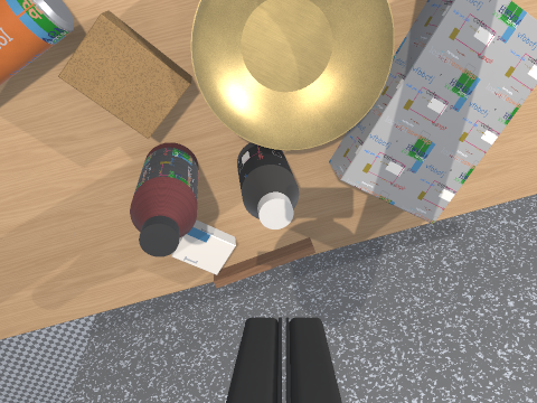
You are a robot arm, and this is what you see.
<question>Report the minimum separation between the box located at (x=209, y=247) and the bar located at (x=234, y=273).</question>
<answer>0.7 cm</answer>
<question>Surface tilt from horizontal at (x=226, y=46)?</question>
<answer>30 degrees</answer>
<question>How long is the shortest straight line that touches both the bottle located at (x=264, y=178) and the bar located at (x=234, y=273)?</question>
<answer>8.5 cm</answer>
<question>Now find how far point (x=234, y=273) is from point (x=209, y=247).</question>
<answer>4.7 cm</answer>
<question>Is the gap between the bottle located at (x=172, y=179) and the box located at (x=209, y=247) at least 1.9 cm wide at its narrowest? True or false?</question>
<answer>true</answer>
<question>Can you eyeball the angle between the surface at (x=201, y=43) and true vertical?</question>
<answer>38 degrees</answer>
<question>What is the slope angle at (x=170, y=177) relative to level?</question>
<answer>90 degrees</answer>
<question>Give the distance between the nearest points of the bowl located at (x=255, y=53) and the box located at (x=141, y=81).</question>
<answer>0.8 cm</answer>
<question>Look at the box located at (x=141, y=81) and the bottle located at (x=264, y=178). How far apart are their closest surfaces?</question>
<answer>8.5 cm</answer>
